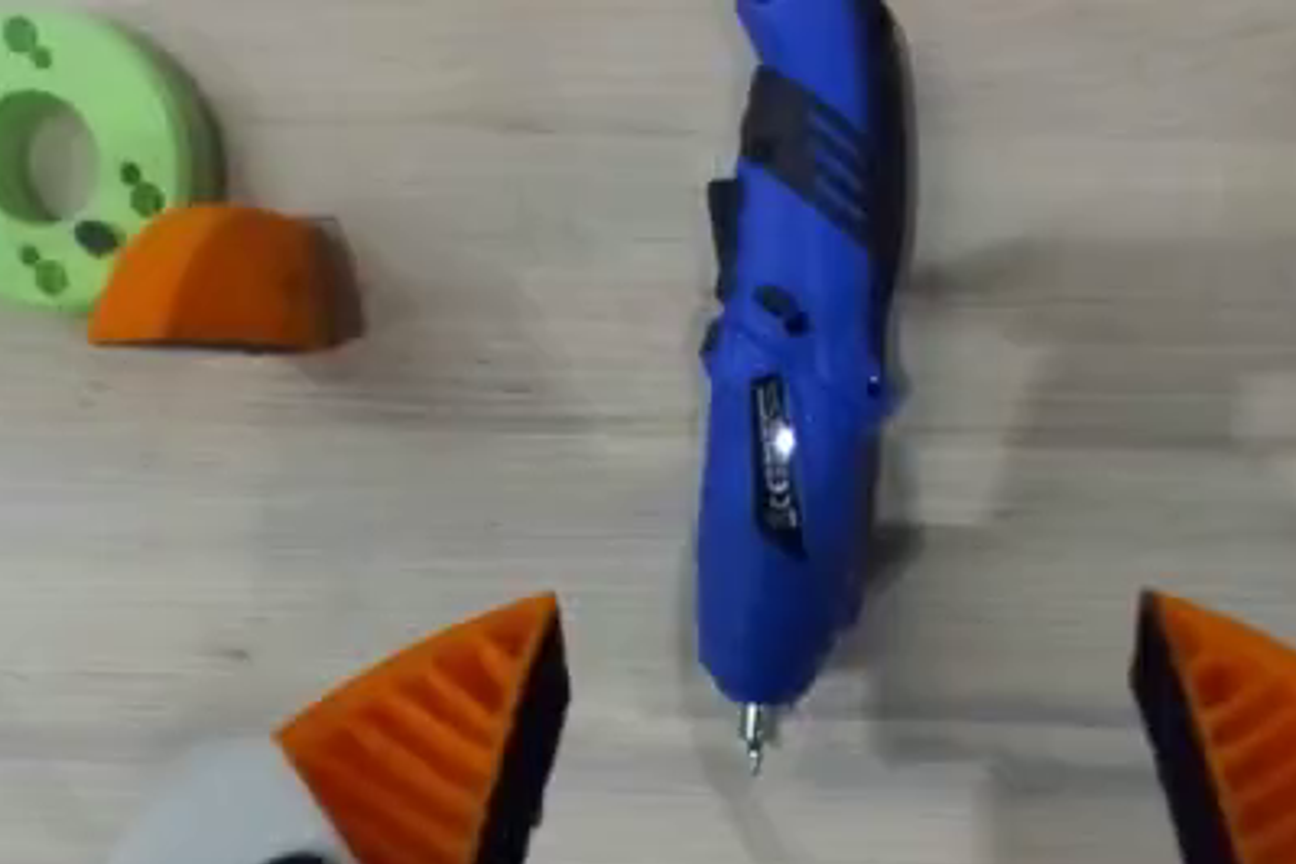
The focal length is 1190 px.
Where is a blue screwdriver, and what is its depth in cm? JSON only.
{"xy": [810, 206], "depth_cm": 32.3}
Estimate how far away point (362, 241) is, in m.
0.367
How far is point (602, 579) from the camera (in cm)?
38.0
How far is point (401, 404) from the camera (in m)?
0.374
